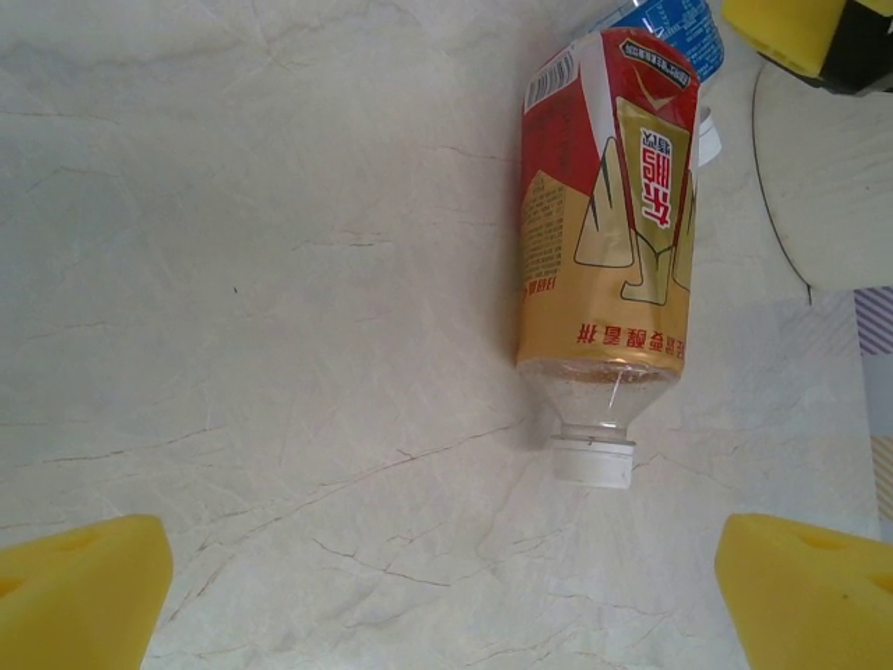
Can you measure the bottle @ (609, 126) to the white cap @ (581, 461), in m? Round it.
Around 0.13 m

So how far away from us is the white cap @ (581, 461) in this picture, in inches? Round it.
Around 8 in

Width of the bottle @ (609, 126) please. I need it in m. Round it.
Around 0.07 m

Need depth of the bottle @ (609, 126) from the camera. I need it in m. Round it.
Around 0.21 m

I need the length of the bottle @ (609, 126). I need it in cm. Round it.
Around 18 cm

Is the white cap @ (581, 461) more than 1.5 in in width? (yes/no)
No

